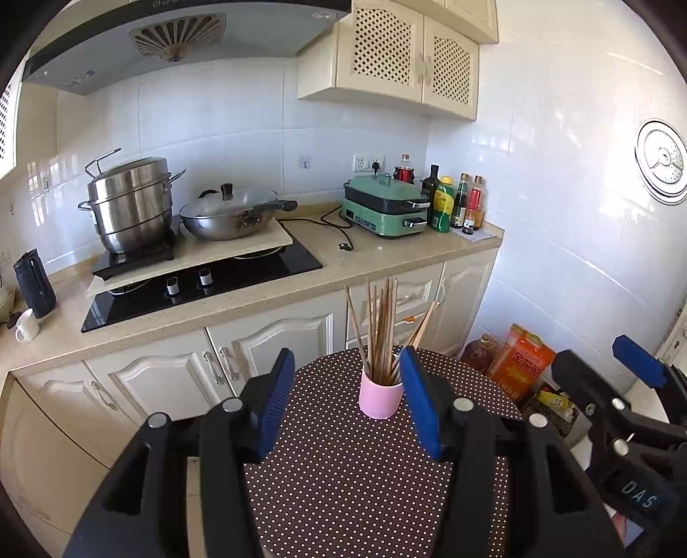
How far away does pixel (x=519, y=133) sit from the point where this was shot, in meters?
Maybe 0.797 m.
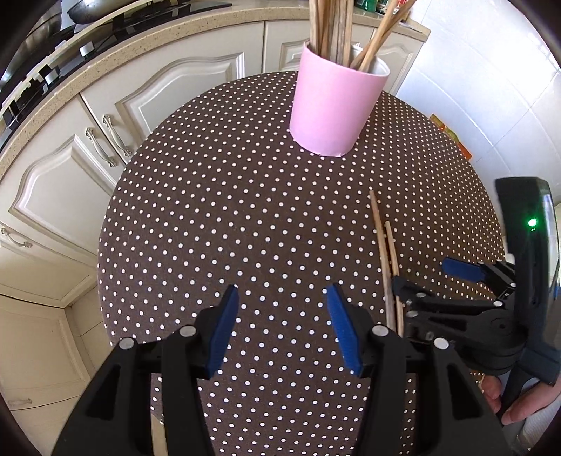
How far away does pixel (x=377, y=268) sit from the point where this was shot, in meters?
Maybe 0.183 m.
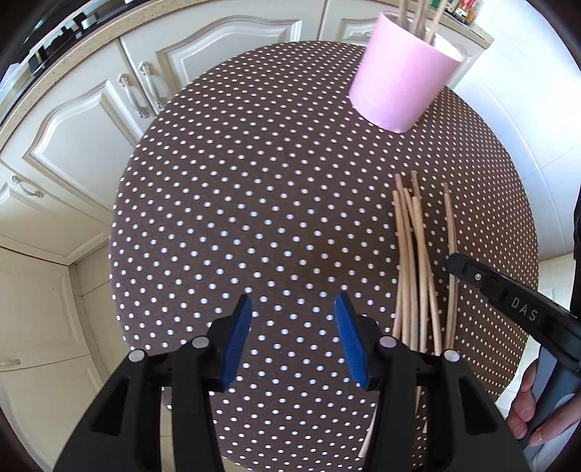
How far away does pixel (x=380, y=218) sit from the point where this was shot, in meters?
Maybe 0.168 m.
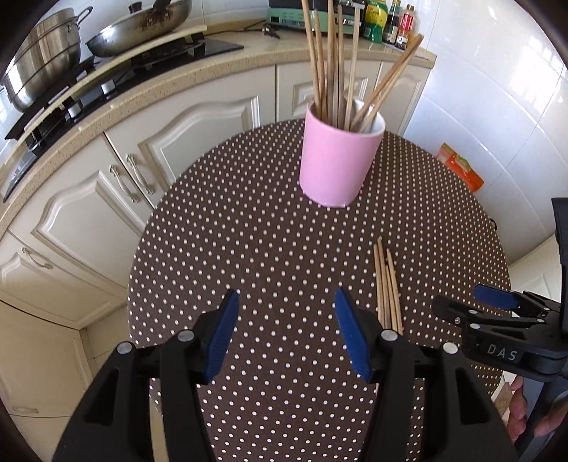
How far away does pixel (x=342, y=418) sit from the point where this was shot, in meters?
Maybe 0.151 m.
